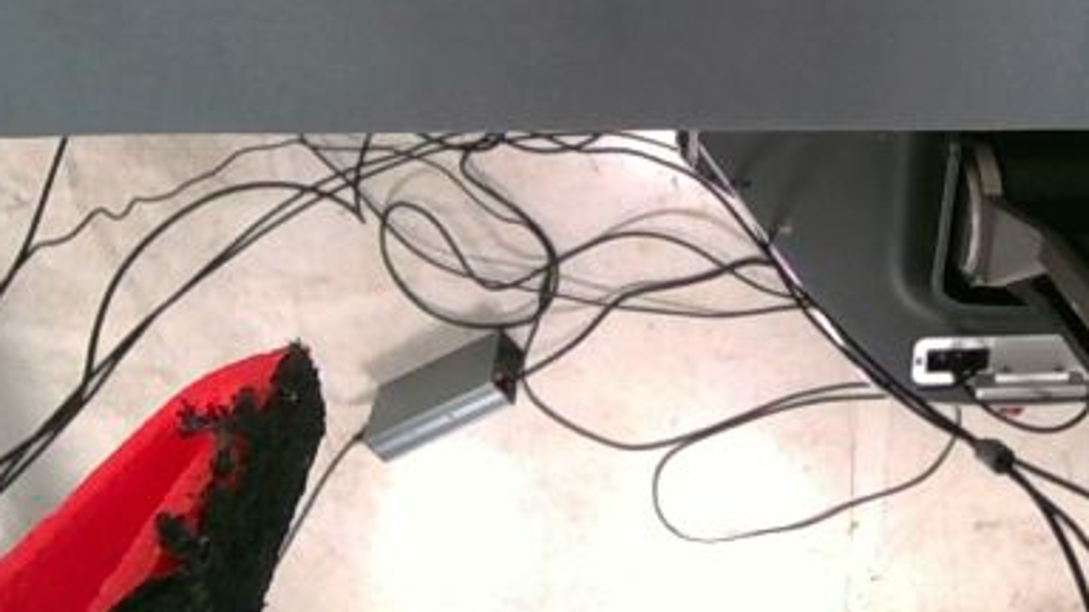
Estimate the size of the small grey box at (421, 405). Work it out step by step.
True size: about 23.9 cm
Opposite edges: (364, 433), (522, 357)
Size in the image = sqrt((522 - 364)^2 + (433 - 357)^2) = 175 px
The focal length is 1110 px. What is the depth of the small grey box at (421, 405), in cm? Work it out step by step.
Distance from the camera = focal length * true size / size in the image = 1110 * 23.9 / 175 = 151.6 cm
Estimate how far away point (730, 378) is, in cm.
153.1
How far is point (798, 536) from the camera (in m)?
1.704
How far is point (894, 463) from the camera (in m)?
1.619
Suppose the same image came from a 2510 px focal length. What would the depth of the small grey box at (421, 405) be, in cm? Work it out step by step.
Distance from the camera = focal length * true size / size in the image = 2510 * 23.9 / 175 = 342.8 cm
